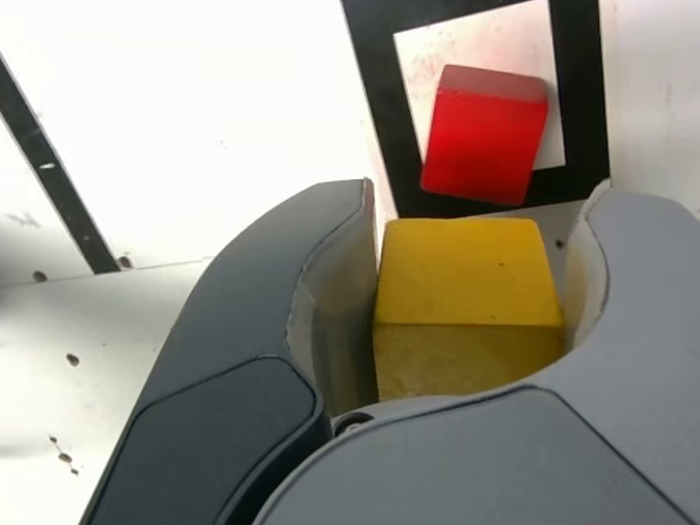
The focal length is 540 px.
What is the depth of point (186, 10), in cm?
23.0
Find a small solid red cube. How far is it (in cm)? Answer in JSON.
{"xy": [491, 113], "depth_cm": 19.2}
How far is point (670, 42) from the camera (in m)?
0.204
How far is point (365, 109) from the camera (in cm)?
23.8
